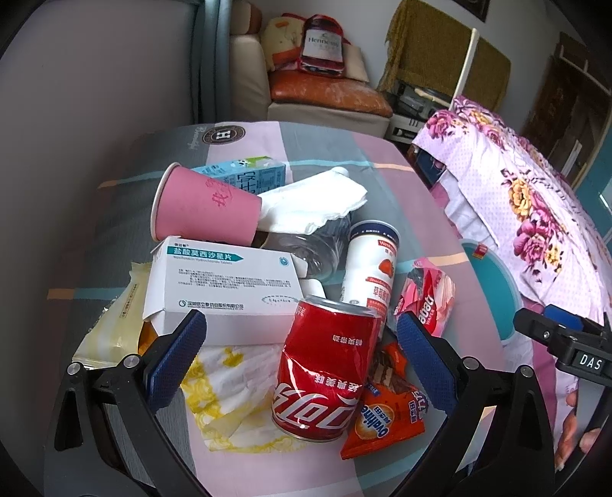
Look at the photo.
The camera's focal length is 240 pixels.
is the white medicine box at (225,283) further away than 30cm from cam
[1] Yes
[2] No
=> 2
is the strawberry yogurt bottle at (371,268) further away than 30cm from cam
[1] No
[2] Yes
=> 1
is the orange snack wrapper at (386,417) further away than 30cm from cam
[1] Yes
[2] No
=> 2
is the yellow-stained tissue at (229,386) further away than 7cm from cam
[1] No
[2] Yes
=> 2
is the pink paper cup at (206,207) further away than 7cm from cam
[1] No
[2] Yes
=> 2
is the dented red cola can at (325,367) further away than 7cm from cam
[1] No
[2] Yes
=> 2
